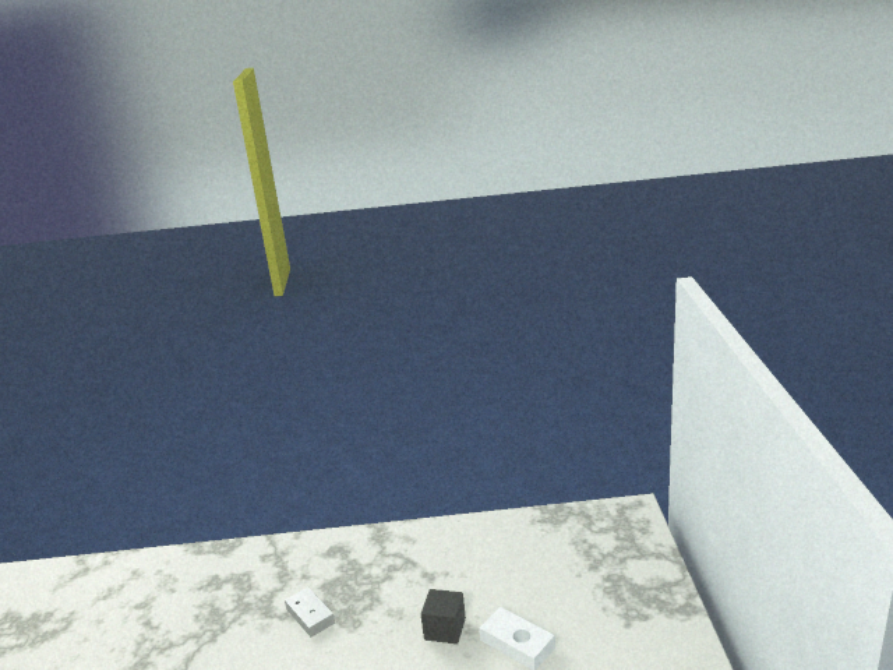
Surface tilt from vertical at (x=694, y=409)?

~0°

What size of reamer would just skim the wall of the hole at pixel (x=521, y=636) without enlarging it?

~2 centimetres

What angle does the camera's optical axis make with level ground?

~26°

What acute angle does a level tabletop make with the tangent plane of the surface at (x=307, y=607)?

~1°

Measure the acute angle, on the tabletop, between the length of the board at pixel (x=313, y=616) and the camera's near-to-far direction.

~35°

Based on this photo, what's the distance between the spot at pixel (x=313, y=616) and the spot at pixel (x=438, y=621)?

~16 centimetres

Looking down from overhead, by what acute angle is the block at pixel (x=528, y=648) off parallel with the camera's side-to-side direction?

~40°

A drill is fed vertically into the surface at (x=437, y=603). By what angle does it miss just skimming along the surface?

~90°

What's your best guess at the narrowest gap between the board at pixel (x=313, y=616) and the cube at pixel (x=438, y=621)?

~12 centimetres

